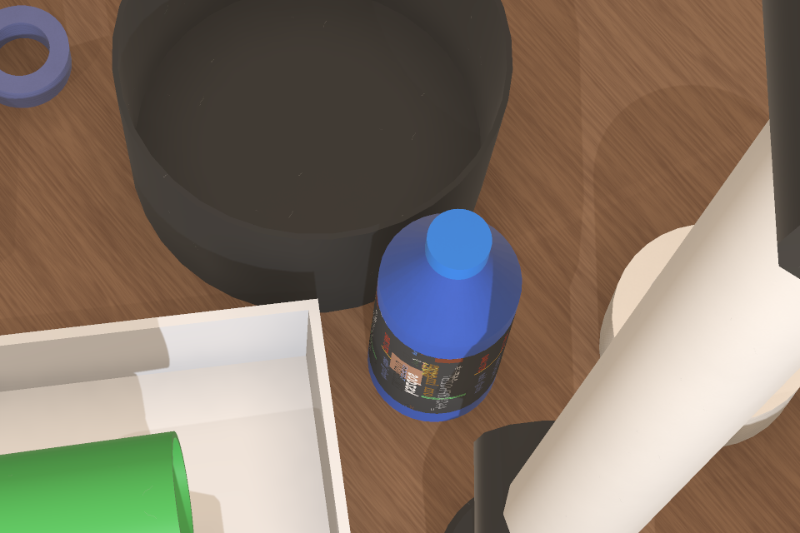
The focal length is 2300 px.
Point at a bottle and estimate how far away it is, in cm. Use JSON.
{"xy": [442, 315], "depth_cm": 107.8}
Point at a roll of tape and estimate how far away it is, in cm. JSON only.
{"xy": [52, 70], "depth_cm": 124.1}
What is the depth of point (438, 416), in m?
1.196
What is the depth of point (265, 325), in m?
1.155
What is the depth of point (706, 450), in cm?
84.3
